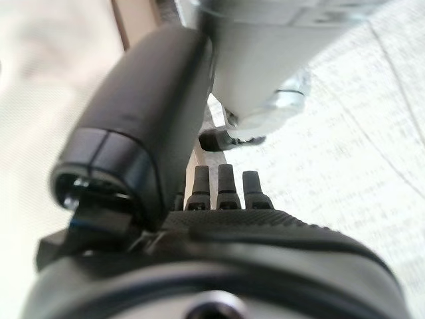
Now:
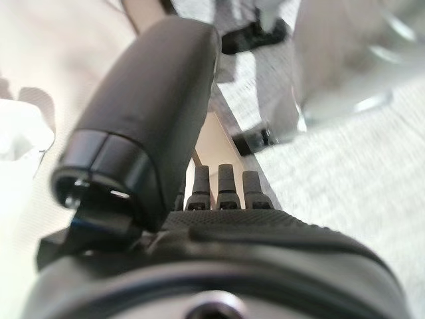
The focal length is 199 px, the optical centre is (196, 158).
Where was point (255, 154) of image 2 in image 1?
[225, 151]
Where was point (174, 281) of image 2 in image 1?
on the gripper
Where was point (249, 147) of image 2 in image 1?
[219, 144]
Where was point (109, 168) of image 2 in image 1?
on the gripper
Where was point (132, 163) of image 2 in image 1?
on the gripper
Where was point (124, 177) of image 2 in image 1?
on the gripper
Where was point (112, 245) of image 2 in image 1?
on the gripper
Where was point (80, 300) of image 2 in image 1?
on the gripper
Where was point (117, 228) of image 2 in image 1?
on the gripper
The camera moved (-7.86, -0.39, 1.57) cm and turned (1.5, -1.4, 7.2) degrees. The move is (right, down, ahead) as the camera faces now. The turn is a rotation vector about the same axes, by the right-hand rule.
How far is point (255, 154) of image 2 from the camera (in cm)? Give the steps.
Same point in image 1: (225, 151)
Lens distortion: small
With the camera's turn undone = (225, 151) rotated by (-1.5, 1.4, -7.2) degrees = (229, 152)
Parallax in x = 229 - 255 = -26 px
Pixels from centre = 229 - 196 = 33 px
Depth = (focal length * move right - pixels from centre * move ahead) / parallax = (199 * (-7.86) - 33 * 1.57) / (-26) = (-1564.14 - 51.81) / (-26) = -1615.95 / (-26) = 62.2 cm
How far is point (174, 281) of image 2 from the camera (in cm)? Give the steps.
Same point in image 1: it moves with the camera, so can't triangulate
Depth by eye ≈ 5.0 cm
